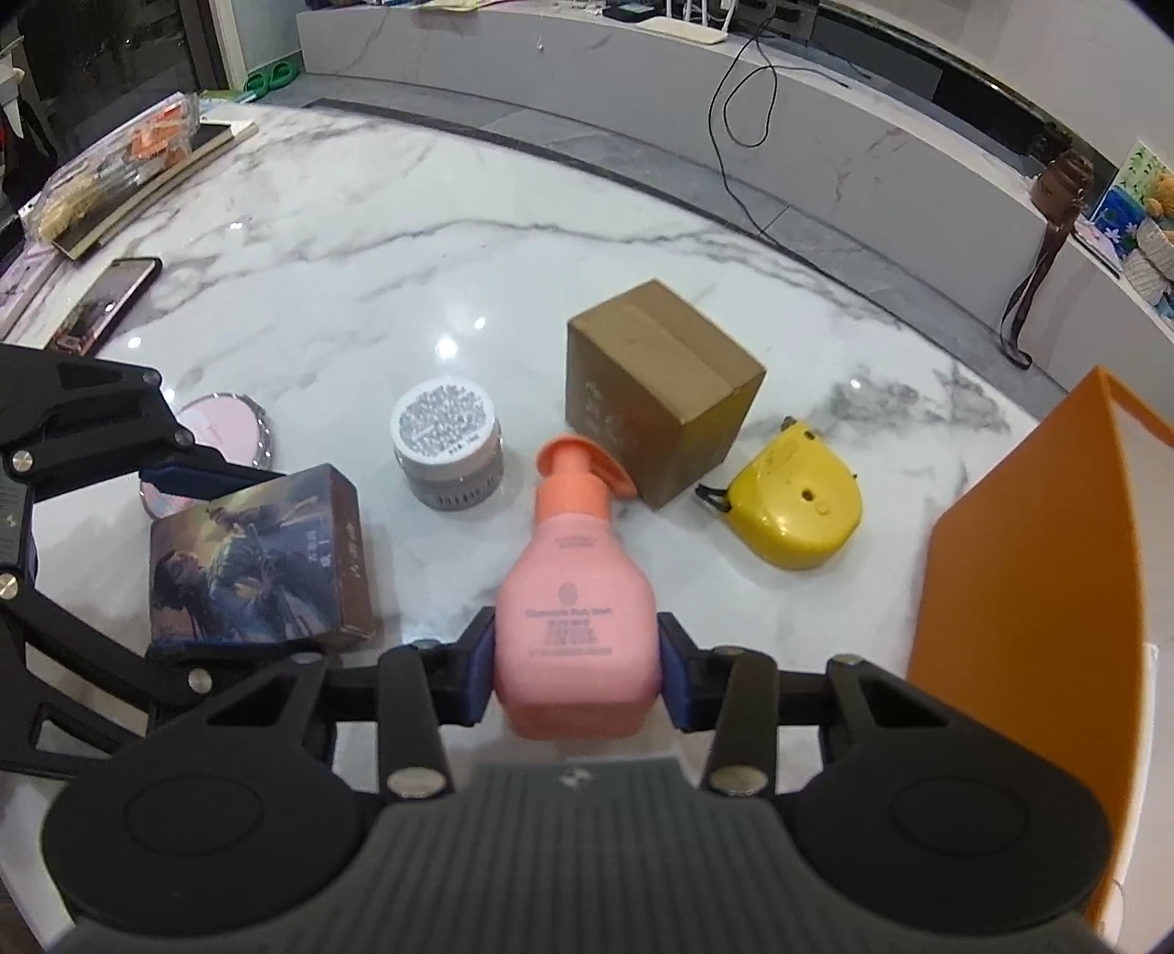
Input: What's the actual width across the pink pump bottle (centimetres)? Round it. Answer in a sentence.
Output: To grasp the pink pump bottle, the gripper must open about 4cm.
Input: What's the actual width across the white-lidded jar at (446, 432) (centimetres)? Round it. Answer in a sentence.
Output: To grasp the white-lidded jar at (446, 432), the gripper must open about 4cm.
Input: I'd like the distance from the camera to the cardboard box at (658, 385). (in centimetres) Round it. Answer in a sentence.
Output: Relative to the camera, the cardboard box at (658, 385) sits at a depth of 17cm.
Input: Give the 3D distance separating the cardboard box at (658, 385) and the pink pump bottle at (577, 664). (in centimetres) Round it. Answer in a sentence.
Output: The pink pump bottle at (577, 664) lies at a distance from the cardboard box at (658, 385) of about 9cm.
